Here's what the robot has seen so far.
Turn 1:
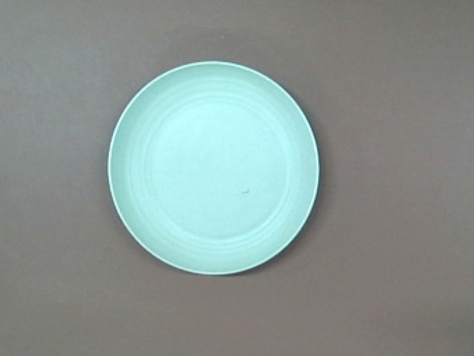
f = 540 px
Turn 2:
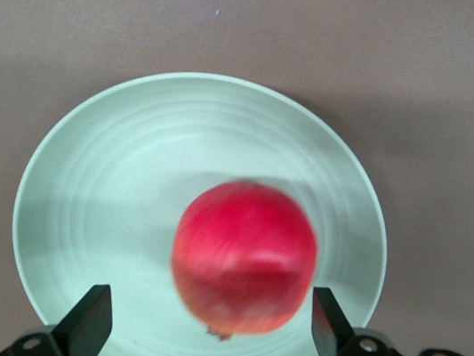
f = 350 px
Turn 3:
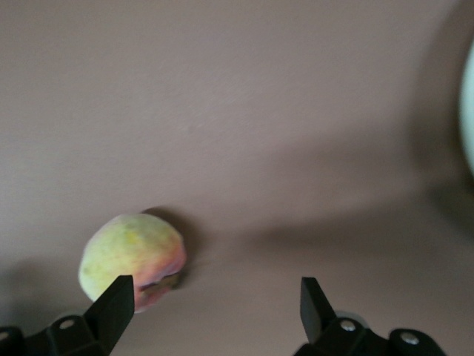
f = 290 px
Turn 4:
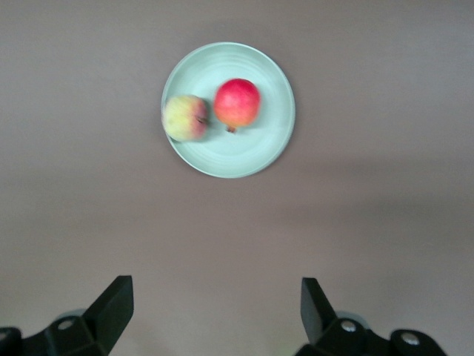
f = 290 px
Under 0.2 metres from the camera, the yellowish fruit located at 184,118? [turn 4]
no

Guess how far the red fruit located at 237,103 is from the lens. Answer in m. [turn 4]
around 0.444 metres

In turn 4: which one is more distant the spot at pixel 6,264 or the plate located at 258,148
the spot at pixel 6,264

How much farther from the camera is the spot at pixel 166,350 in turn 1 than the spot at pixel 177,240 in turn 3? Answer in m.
0.384 metres

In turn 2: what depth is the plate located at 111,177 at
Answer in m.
around 0.216 metres

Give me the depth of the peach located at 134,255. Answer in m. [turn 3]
around 0.200 metres

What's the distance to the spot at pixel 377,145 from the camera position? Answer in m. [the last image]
around 0.514 metres

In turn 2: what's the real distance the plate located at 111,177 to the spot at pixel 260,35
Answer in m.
around 0.125 metres

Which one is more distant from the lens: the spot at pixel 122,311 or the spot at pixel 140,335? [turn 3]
the spot at pixel 140,335

